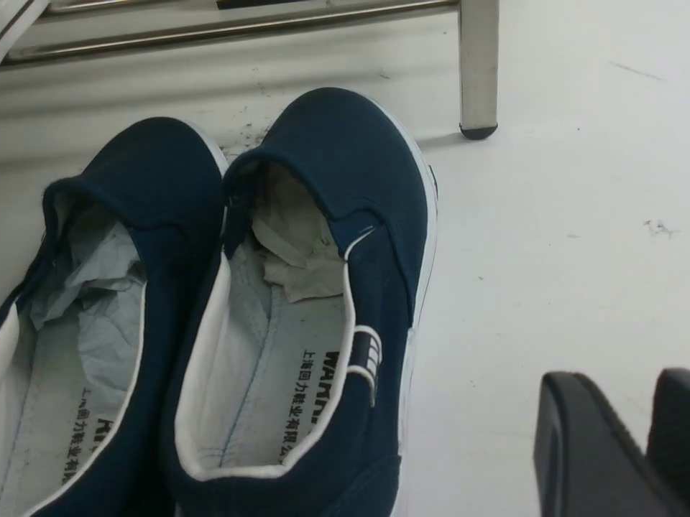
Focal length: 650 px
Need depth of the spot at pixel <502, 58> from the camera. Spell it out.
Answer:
four hundred fifty-one millimetres
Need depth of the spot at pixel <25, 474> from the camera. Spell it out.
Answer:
two hundred fifty-five millimetres
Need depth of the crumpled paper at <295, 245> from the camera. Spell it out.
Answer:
two hundred eighty millimetres
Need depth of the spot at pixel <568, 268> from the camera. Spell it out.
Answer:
two hundred ninety-six millimetres
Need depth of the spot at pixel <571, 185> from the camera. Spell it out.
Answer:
three hundred forty millimetres
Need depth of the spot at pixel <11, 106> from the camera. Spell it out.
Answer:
four hundred ninety-three millimetres
